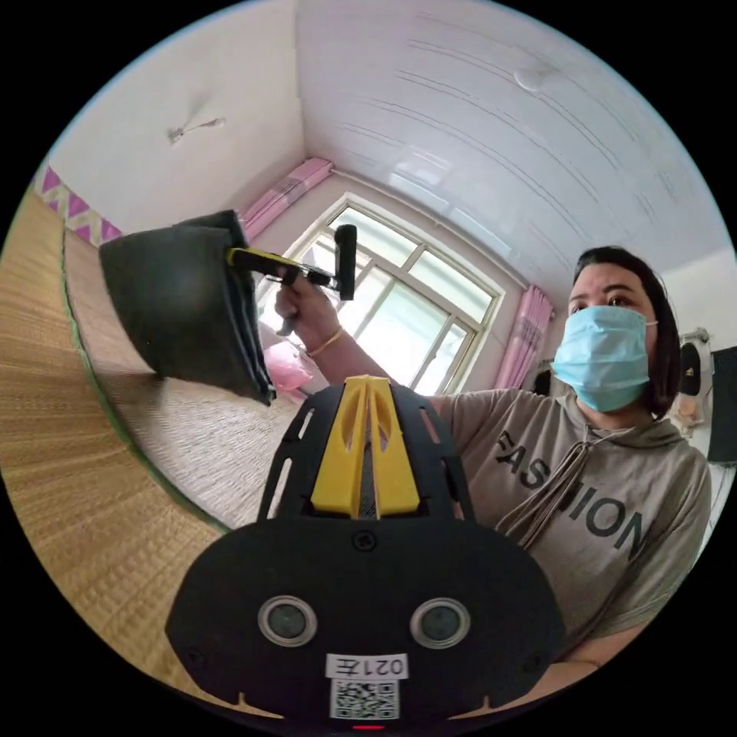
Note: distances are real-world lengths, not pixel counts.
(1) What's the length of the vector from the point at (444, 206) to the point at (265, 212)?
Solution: 2.58 metres
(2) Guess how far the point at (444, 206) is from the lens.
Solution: 2.48 metres
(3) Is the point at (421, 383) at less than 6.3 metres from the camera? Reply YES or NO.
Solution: YES
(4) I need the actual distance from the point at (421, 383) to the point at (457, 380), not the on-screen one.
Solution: 0.53 metres
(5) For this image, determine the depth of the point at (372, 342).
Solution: 3.00 metres
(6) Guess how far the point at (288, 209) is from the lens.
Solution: 2.60 metres
